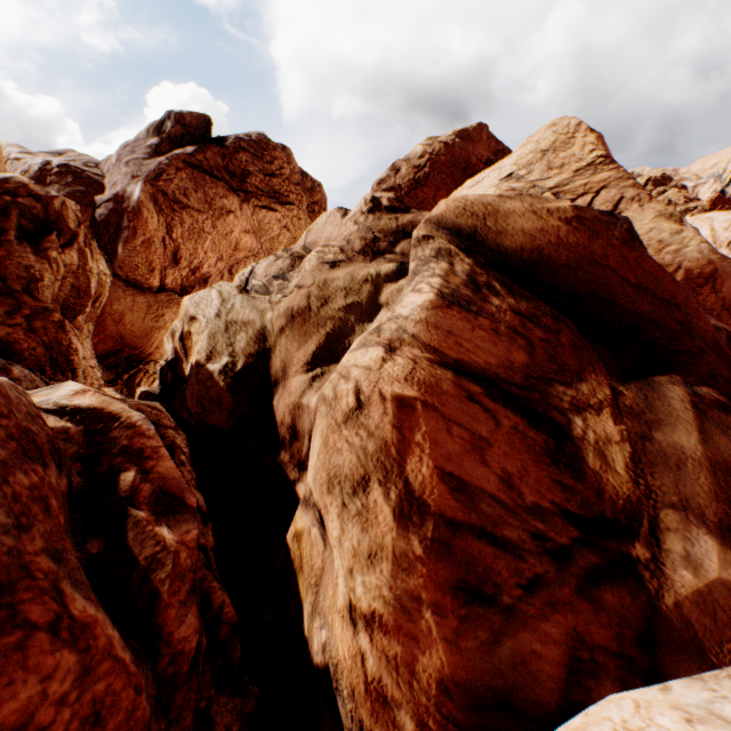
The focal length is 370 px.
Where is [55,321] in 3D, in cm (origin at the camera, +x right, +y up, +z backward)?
(-705, 100, -831)

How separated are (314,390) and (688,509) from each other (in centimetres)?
600

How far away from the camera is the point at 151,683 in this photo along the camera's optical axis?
3.17 m

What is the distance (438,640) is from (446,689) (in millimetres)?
425

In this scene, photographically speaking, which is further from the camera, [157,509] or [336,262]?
[336,262]

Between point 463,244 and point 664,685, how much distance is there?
21.6 ft

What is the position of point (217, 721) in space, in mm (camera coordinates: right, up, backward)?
(-1793, -4312, -4430)

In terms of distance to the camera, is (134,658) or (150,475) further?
(150,475)

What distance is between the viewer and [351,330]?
786 centimetres

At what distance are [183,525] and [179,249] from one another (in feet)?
81.7

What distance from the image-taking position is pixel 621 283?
693 cm

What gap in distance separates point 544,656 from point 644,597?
1.67m

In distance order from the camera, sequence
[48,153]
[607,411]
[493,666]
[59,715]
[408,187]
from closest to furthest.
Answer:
[59,715] < [493,666] < [607,411] < [48,153] < [408,187]

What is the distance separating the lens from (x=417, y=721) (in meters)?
3.72

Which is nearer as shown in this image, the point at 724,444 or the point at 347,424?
the point at 347,424

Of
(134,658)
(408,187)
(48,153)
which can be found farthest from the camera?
(408,187)

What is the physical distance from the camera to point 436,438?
4.43m

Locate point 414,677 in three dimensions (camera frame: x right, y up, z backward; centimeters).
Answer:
(50, -325, -380)

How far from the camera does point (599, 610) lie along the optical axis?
4.47 meters

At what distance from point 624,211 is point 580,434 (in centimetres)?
3466

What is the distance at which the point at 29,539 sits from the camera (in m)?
2.46

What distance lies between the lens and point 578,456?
5582 millimetres

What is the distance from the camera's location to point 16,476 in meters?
2.53
